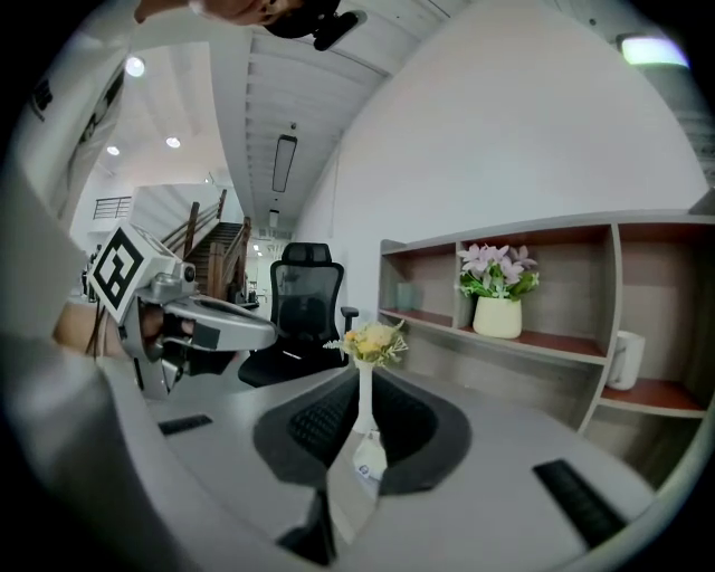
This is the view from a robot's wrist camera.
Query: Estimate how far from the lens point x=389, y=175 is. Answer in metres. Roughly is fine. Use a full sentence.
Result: From where the picture was taken, point x=389, y=175 is about 0.82m away.
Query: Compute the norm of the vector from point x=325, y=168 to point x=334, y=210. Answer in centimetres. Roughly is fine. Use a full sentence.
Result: The distance of point x=325, y=168 from point x=334, y=210 is about 113cm.
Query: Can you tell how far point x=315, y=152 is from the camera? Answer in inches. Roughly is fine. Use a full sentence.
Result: The camera is separated from point x=315, y=152 by 76in.
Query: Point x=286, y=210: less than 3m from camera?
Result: no
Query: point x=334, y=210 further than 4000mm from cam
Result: no
